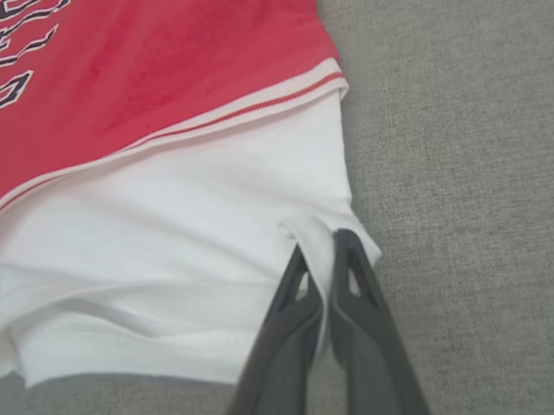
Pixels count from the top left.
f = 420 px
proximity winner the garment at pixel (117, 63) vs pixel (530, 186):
Pixel (530, 186).
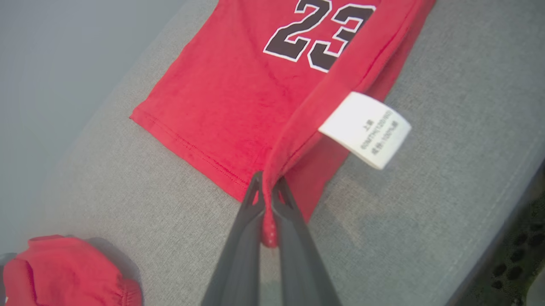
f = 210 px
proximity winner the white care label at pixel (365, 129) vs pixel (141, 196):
The white care label at pixel (365, 129).
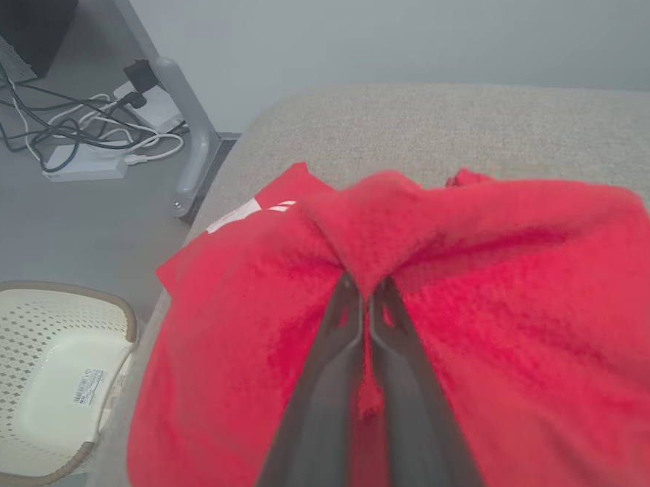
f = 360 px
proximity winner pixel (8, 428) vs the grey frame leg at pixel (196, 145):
Pixel (8, 428).
